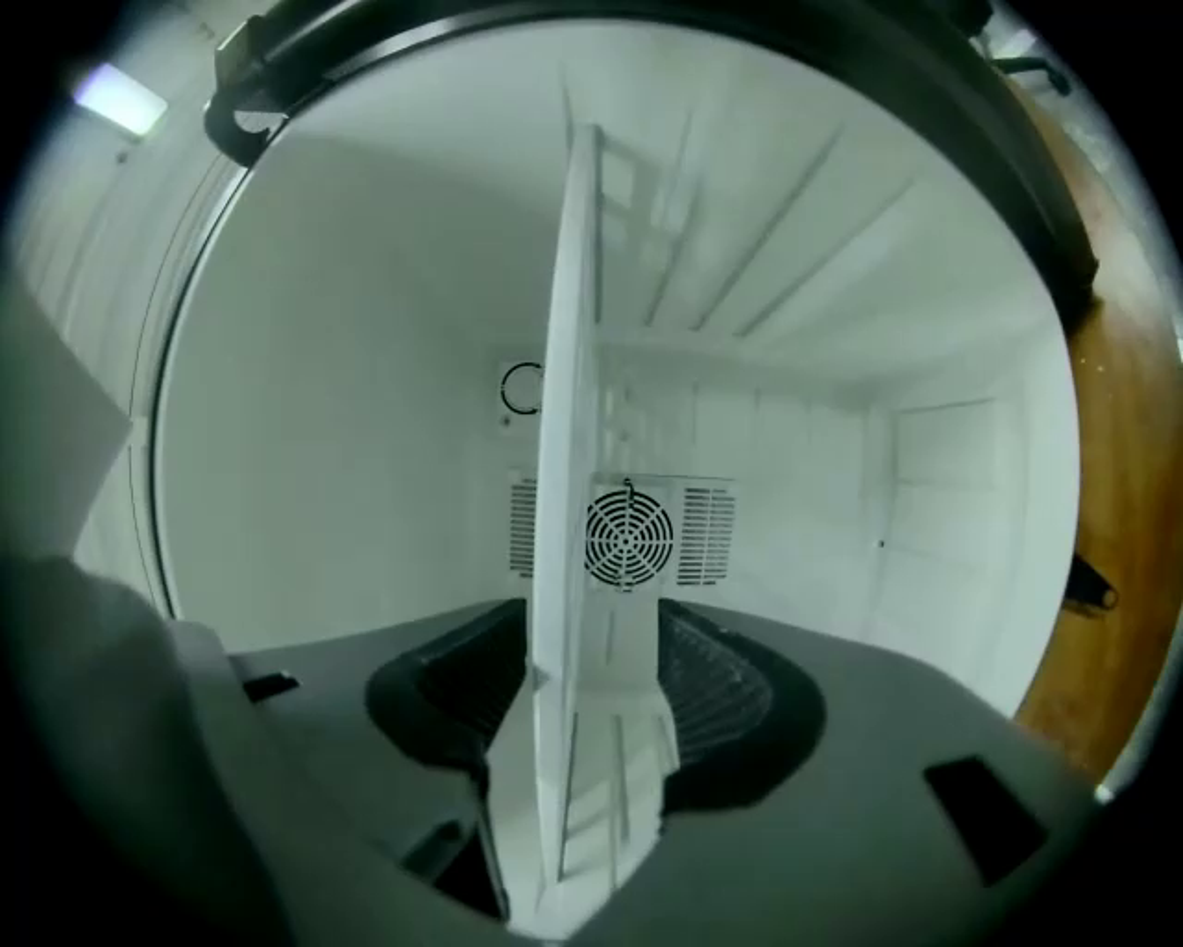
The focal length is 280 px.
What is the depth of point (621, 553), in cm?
23.6
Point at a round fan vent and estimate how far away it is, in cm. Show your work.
Position in the image: (629, 539)
Edge pixels: (597, 577), (654, 497)
Span in the image = sqrt((654 - 597)^2 + (577 - 497)^2) = 98 px
Real span: about 8.6 cm
Distance = focal length * real span / span in the image = 280 * 8.6 / 98 = 24.6 cm
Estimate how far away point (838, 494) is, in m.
0.224
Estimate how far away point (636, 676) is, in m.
0.231
